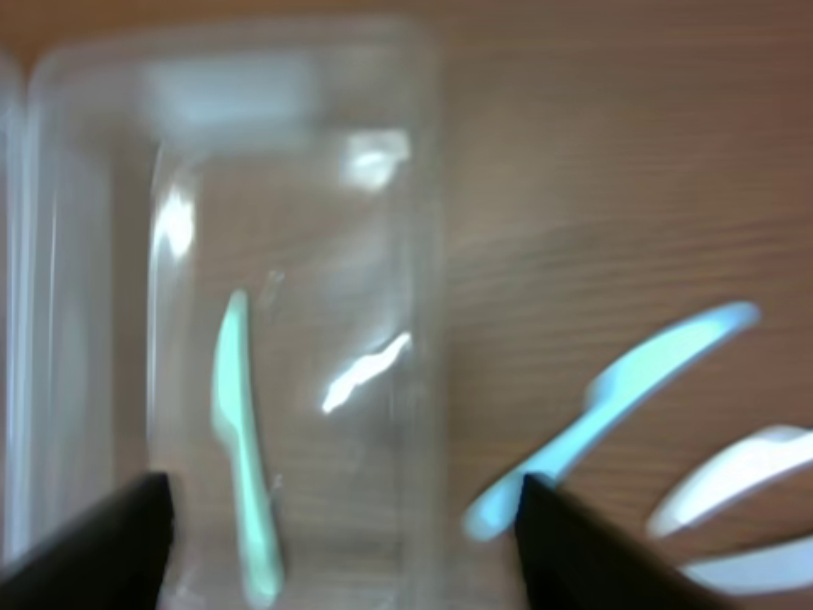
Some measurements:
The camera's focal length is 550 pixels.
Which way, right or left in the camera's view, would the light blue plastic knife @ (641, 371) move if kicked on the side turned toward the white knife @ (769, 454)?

left

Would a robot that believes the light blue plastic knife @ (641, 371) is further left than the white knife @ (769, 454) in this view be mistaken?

no

